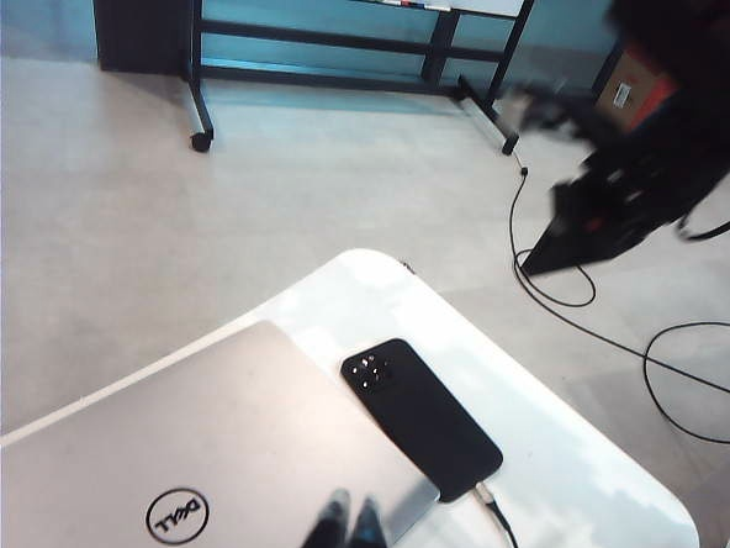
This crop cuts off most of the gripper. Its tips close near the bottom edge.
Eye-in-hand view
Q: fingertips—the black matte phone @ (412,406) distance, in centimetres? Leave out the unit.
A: 42.0
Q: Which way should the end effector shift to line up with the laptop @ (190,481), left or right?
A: left
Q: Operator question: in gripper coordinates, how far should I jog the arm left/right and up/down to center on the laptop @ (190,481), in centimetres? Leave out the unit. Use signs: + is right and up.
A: (-14.7, -23.2)
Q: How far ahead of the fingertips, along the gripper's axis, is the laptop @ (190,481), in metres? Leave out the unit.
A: 0.224
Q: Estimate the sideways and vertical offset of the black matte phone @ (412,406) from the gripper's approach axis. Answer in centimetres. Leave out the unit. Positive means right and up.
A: (1.3, -25.5)
